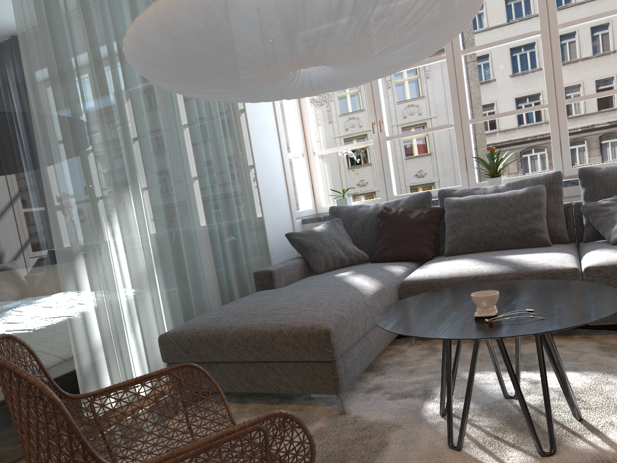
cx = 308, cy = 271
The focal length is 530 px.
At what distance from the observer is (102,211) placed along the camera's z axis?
8.81 ft

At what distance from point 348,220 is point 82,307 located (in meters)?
2.17

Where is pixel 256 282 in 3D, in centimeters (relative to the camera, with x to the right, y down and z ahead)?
(-34, 7, 348)

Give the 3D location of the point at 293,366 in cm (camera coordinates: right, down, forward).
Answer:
(-7, 42, 238)

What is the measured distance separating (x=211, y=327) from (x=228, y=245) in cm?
114

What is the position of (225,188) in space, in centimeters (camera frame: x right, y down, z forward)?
(-57, -57, 366)

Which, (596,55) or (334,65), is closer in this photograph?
(334,65)

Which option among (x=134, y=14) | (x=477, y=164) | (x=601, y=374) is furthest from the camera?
(x=477, y=164)

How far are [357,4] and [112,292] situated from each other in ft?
5.91

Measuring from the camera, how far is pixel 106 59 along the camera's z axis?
9.17 ft

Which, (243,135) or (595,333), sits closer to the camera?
(595,333)

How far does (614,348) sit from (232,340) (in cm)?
184

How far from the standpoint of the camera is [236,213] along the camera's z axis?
3.76 meters

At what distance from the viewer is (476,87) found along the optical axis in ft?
181

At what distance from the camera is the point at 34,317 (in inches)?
90.5

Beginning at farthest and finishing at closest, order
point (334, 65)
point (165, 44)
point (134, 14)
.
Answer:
point (134, 14), point (334, 65), point (165, 44)

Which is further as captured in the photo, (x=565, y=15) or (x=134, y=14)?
(x=565, y=15)

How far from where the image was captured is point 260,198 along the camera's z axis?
4.07 metres

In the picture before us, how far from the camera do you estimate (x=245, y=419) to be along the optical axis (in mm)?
2441

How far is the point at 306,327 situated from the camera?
2.33 m

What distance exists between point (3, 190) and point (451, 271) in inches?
89.5

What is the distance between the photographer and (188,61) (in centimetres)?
191

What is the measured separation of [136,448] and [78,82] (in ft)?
5.79
